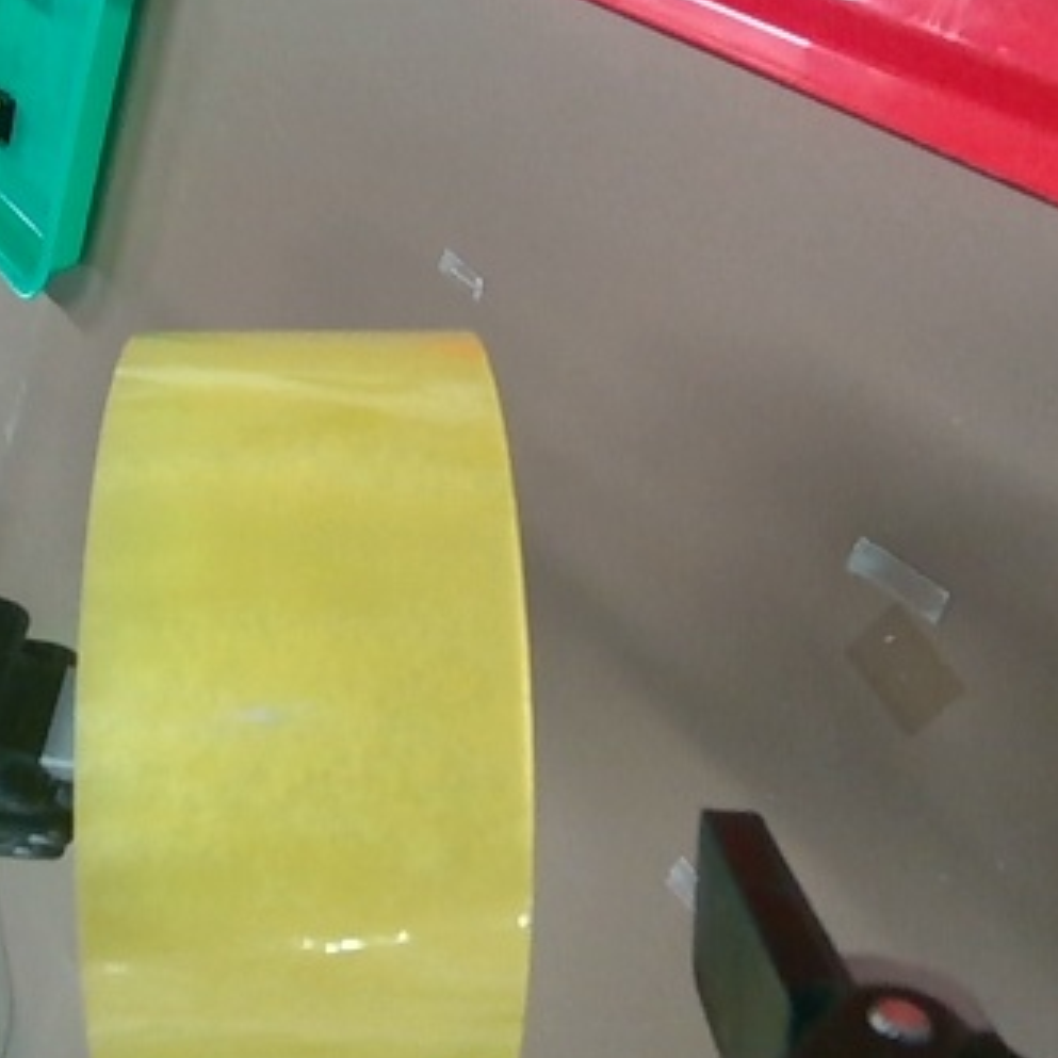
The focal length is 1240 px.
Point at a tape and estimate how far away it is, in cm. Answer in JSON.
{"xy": [302, 621], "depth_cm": 15.5}
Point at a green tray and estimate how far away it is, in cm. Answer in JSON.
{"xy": [46, 39], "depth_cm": 77.3}
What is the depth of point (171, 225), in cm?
66.8
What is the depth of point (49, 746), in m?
0.232
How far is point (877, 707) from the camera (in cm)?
35.0
